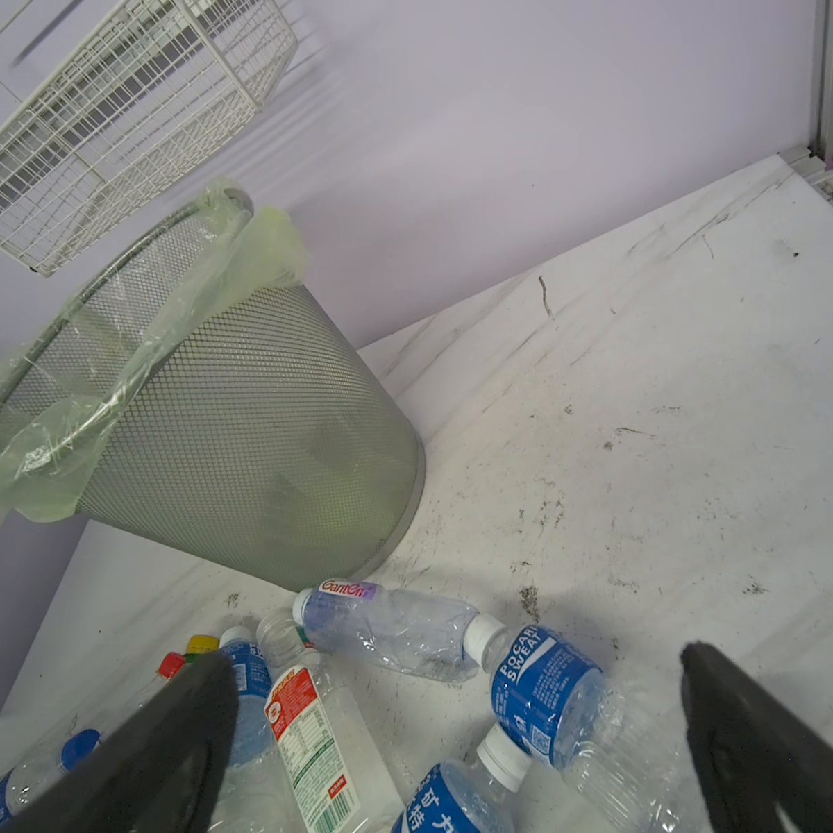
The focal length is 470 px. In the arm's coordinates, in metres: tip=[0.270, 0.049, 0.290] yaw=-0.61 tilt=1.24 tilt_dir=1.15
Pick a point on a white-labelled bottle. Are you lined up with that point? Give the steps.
White-labelled bottle: pixel (346, 793)
Going straight down, the gripper lands at: (653, 771)
Offset right in the picture: about -0.186 m
Offset up in the picture: about -0.002 m
Picture right, in the arm's axes = (cos(yaw), sin(yaw)) = (cos(-0.61), sin(-0.61)) = (0.820, -0.573)
Picture up, in the arm's axes = (-sin(yaw), cos(yaw)) = (0.573, 0.820)
Move = offset right * picture right + offset up * picture up = -0.186 * (0.820, -0.573) + (-0.002) * (0.573, 0.820) = (-0.154, 0.105) m
Goal = tip + move = (0.270, 0.049) + (-0.154, 0.105) = (0.116, 0.154) m
Length of the move = sqrt((-0.154)^2 + 0.105^2) = 0.186 m
Lined up (within 0.02 m)? 0.186 >= 0.02, so no
